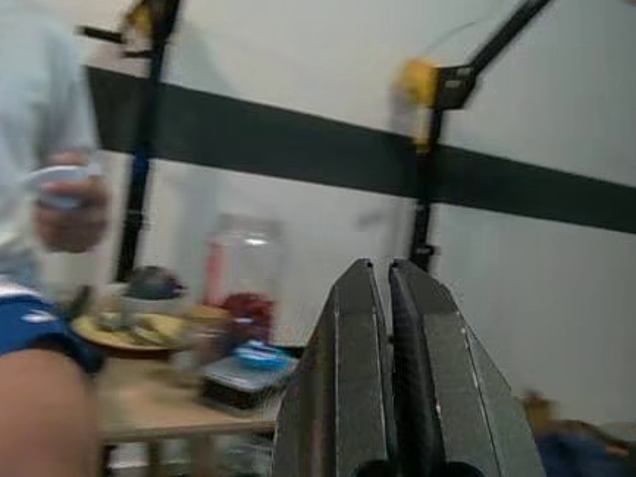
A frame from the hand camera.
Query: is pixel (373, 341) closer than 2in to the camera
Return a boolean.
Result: False
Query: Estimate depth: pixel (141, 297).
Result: 38.6in.
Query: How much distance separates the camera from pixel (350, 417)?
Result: 2.8in.
